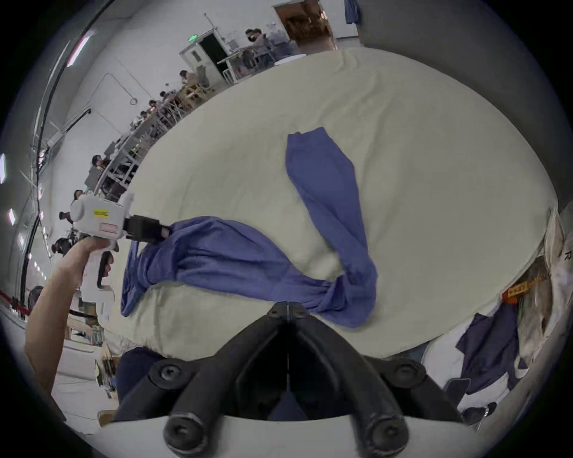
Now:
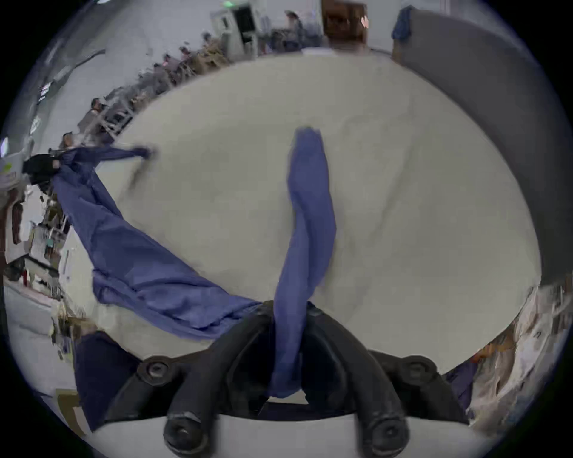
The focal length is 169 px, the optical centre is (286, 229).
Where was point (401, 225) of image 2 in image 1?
[388, 182]
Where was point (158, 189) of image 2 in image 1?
[181, 212]
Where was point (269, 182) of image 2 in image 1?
[268, 180]
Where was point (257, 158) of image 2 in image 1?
[255, 165]
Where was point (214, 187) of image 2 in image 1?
[227, 197]
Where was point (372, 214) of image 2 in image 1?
[359, 180]
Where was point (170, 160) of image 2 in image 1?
[186, 187]
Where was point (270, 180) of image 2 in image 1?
[269, 179]
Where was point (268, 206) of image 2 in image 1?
[271, 198]
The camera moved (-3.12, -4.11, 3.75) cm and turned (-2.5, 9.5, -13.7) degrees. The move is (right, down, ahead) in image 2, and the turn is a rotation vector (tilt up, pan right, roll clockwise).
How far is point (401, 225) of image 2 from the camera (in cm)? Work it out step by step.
Match in image 1: (388, 182)
Lens distortion: too large to triangulate
Estimated depth ~ 20.0 cm
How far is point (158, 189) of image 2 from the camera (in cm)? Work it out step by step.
Match in image 1: (181, 212)
Lens distortion: too large to triangulate
Estimated depth ~ 29.0 cm
